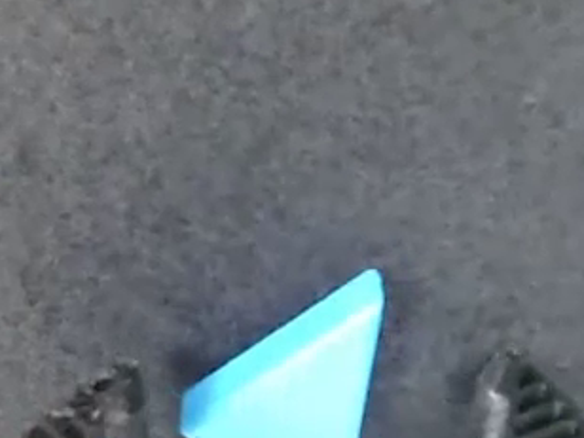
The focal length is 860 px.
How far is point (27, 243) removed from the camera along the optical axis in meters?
0.119

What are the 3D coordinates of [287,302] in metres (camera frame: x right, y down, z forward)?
(-0.001, 0.012, 0.120)

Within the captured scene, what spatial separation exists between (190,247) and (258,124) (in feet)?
0.067

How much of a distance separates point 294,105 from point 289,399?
4.0 cm

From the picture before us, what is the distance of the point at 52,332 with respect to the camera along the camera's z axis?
125mm

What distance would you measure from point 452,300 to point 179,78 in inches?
1.86

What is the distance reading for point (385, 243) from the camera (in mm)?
116

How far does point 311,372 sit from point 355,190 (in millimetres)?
25

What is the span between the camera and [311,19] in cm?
10.3

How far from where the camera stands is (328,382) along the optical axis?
0.382 ft

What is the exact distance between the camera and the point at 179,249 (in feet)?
0.385

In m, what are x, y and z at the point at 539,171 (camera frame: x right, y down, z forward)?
(0.030, -0.006, 0.110)

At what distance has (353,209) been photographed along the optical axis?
0.113 m

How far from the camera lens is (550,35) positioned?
0.103 meters

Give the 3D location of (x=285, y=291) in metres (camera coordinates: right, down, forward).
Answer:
(-0.001, 0.010, 0.119)

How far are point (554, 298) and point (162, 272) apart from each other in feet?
0.174

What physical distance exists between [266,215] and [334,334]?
0.72 inches

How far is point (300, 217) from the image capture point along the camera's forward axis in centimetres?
11.4
